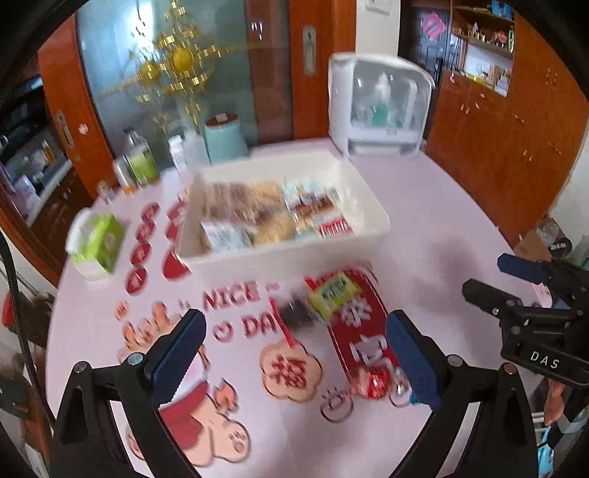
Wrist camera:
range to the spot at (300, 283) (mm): 356
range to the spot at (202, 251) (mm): 371
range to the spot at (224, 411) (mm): 234
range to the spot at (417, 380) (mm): 70
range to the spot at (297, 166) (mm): 467
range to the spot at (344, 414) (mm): 231
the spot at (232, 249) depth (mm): 320
